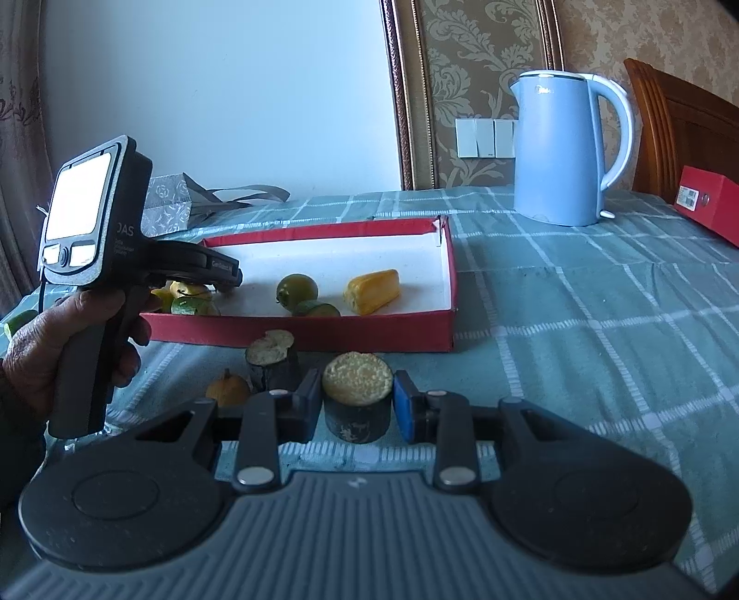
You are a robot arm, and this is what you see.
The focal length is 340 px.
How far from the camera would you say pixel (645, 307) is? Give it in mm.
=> 236
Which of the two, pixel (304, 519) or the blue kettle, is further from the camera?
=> blue kettle
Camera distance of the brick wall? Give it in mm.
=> no brick wall in view
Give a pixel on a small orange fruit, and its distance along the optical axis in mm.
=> (229, 387), 194 mm
